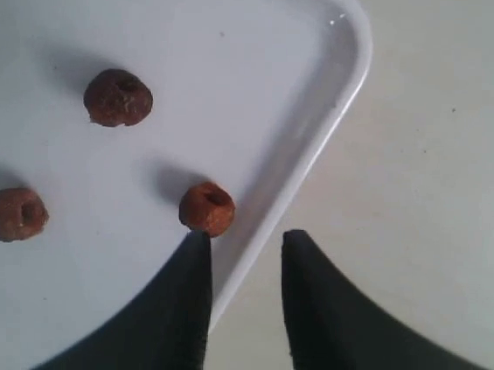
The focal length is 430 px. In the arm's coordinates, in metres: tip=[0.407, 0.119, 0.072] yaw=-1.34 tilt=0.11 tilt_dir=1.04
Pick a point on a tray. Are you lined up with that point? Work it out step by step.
Tray: pixel (250, 48)
Going straight down, the gripper lands at: (258, 161)
Error right in the picture ~ -0.005 m
Error up in the picture ~ 0.053 m
Picture right, in the arm's axes = (cos(yaw), sin(yaw)) = (cos(-1.34), sin(-1.34)) = (0.229, -0.973)
Picture up, in the arm's axes = (-sin(yaw), cos(yaw)) = (0.973, 0.229)
Move = error right * picture right + error up * picture up = -0.005 * (0.229, -0.973) + 0.053 * (0.973, 0.229) = (0.050, 0.017) m
Target = tip + move = (0.407, 0.119) + (0.050, 0.017) = (0.457, 0.136) m
Distance to move = sqrt(0.050**2 + 0.017**2) = 0.053 m
Lined up (within 0.02 m)? 0.053 >= 0.02, so no
